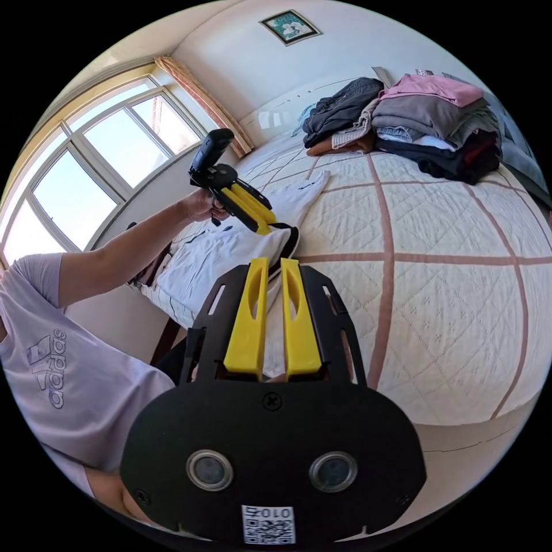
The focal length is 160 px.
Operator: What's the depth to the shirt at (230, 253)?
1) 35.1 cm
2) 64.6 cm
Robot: 1) 35.1 cm
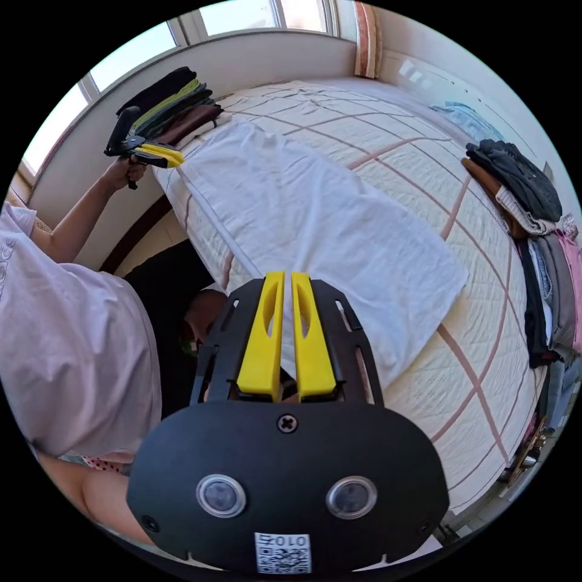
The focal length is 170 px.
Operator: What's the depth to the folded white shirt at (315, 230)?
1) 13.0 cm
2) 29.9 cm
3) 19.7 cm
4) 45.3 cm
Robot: 3) 19.7 cm
